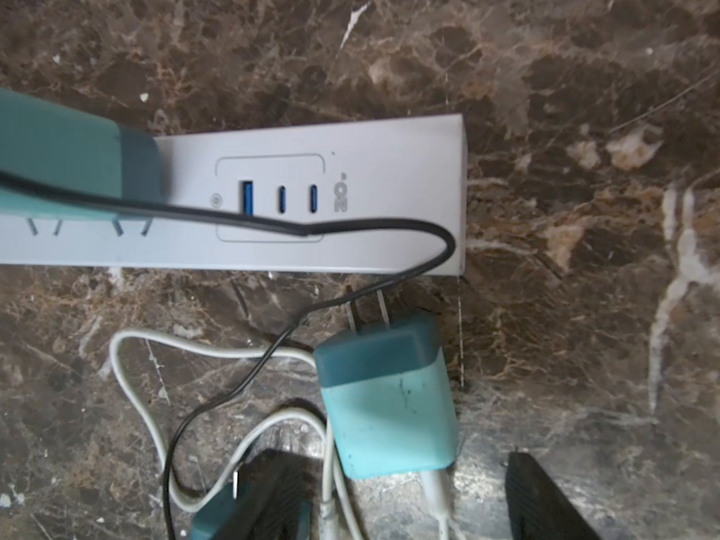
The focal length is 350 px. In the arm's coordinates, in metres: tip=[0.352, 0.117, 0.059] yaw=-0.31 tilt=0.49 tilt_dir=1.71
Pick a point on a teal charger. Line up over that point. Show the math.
Teal charger: pixel (382, 370)
Spot straight below the gripper: (419, 440)
Error right in the picture ≈ -0.012 m
Error up in the picture ≈ 0.021 m
Picture right, in the arm's axes = (cos(yaw), sin(yaw)) = (cos(-0.31), sin(-0.31)) = (0.952, -0.305)
Picture up, in the arm's axes = (-sin(yaw), cos(yaw)) = (0.305, 0.952)
Move = error right × picture right + error up × picture up = -0.012 × (0.952, -0.305) + 0.021 × (0.305, 0.952) = (-0.005, 0.024) m
Target = tip + move = (0.352, 0.117) + (-0.005, 0.024) = (0.347, 0.141) m
Distance to move = √((-0.005)² + 0.024²) = 0.025 m
Lined up before the move (within 0.02 m)? 0.025 ≥ 0.02, so no
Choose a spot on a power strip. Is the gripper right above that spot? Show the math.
Power strip: pixel (318, 173)
Spot straight below the gripper: (419, 440)
Error right in the picture ≈ -0.031 m
Error up in the picture ≈ 0.079 m
Picture right, in the arm's axes = (cos(yaw), sin(yaw)) = (cos(-0.31), sin(-0.31)) = (0.952, -0.305)
Picture up, in the arm's axes = (-sin(yaw), cos(yaw)) = (0.305, 0.952)
Move = error right × picture right + error up × picture up = -0.031 × (0.952, -0.305) + 0.079 × (0.305, 0.952) = (-0.005, 0.085) m
Target = tip + move = (0.352, 0.117) + (-0.005, 0.085) = (0.347, 0.202) m
Distance to move = √((-0.005)² + 0.085²) = 0.085 m
Lined up (within 0.02 m)? 0.085 ≥ 0.02, so no
